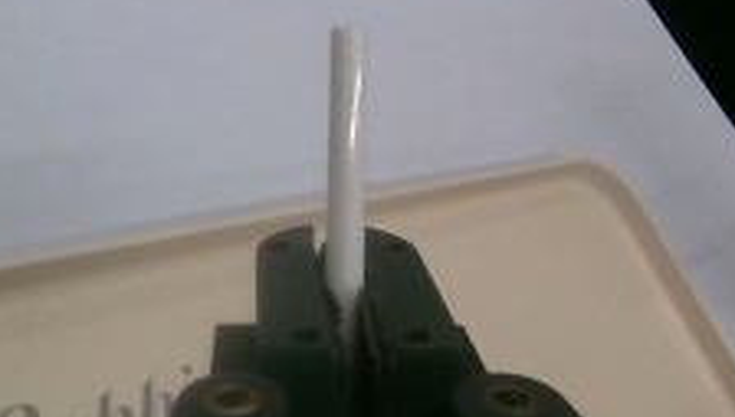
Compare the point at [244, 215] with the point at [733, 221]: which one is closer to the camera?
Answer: the point at [244, 215]
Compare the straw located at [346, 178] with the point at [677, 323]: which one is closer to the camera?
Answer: the straw located at [346, 178]
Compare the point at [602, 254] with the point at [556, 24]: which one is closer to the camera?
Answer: the point at [602, 254]
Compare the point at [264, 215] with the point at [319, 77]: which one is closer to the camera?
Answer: the point at [264, 215]
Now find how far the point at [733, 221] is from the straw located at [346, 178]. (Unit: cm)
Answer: ~44.0 cm
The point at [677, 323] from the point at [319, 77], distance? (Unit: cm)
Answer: ~21.9 cm
